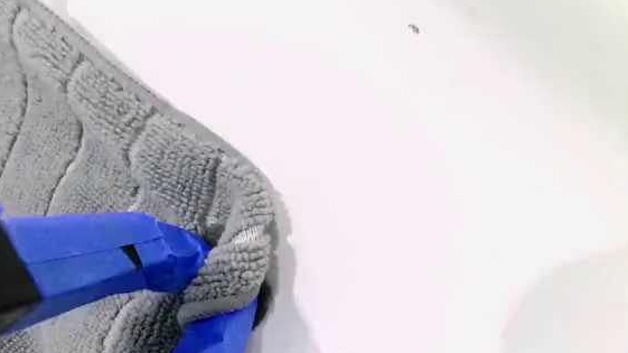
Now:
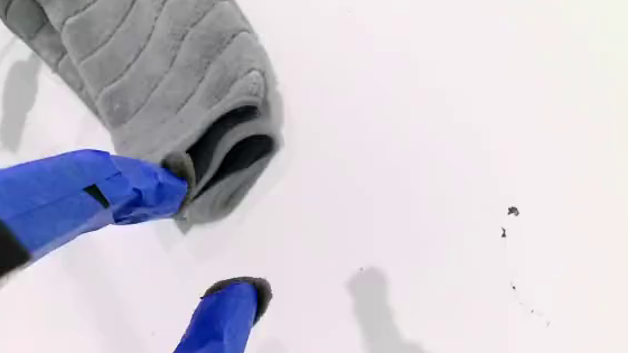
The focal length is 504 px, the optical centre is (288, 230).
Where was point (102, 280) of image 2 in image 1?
out of view
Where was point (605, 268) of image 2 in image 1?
out of view
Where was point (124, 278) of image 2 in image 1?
out of view
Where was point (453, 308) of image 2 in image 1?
out of view
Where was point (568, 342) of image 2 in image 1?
out of view
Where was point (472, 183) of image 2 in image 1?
out of view
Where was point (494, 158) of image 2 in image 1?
out of view
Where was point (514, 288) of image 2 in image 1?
out of view
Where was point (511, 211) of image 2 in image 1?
out of view
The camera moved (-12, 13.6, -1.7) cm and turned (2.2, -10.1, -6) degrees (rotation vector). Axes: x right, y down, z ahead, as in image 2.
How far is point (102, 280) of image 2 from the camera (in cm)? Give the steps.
In image 1: out of view, so can't triangulate
Estimated depth ~ 32.3 cm
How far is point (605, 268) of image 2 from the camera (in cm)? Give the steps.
In image 1: out of view, so can't triangulate
Estimated depth ~ 17.7 cm
